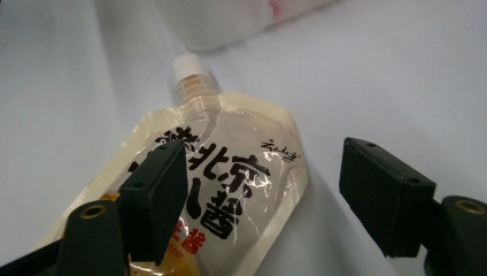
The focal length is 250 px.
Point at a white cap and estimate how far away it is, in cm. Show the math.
Location: (186, 68)
Edges: (173, 70), (200, 62)
Size in the image = √((200 − 173)² + (70 − 62)²) = 28 px
Physical size ≈ 1.5 cm
Depth = focal length × physical size ÷ size in the image = 250 × 1.5 ÷ 28 = 13.4 cm
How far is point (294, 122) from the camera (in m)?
0.13
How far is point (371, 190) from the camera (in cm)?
7.4
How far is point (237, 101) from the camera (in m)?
0.13
